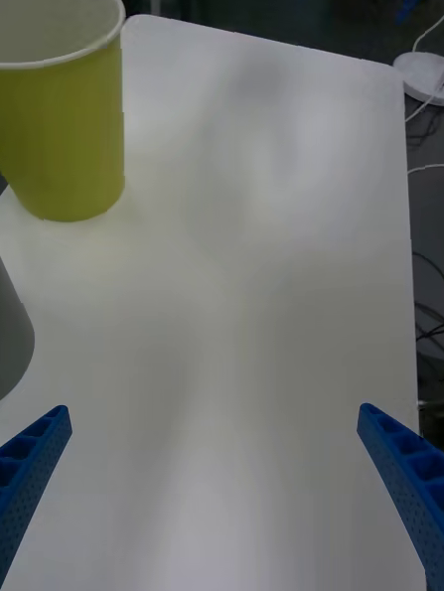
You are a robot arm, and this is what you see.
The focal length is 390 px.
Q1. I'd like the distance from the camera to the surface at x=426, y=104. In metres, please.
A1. It's roughly 2.24 meters from the lens.

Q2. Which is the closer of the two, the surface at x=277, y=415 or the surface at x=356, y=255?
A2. the surface at x=277, y=415

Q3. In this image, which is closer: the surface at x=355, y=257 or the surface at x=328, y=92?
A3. The surface at x=355, y=257 is closer to the camera.

